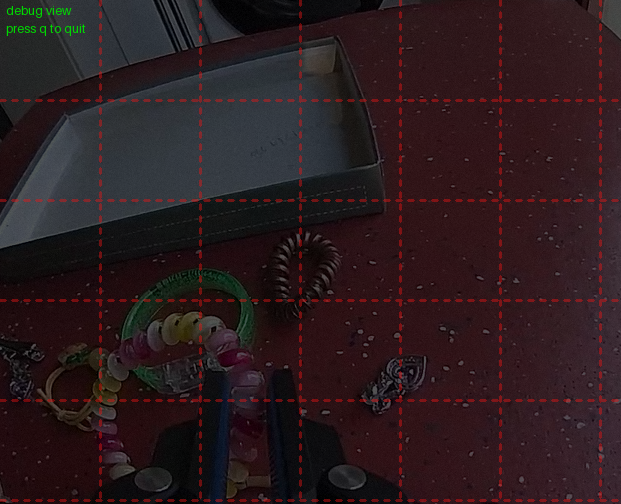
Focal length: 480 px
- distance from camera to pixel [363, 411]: 20.7 centimeters
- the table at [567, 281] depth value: 23.0 centimeters
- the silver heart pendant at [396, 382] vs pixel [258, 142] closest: The silver heart pendant at [396, 382]
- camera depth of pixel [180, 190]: 34.6 centimeters
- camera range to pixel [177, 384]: 22.7 centimeters
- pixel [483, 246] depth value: 25.8 centimeters
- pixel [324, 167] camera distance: 32.9 centimeters
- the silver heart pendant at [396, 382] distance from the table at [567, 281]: 11.1 centimeters
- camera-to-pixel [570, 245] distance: 24.5 centimeters
